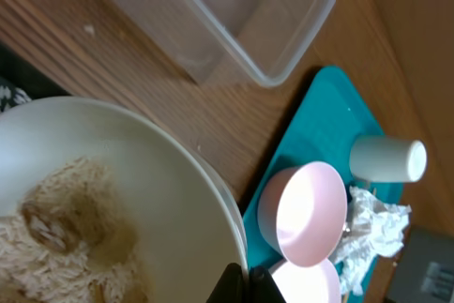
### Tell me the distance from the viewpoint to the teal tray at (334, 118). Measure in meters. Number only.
0.423

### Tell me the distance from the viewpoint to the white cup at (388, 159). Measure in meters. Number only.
0.416

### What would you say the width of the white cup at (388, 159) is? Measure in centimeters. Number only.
6.1

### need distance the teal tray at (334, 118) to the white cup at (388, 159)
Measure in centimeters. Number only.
9.3

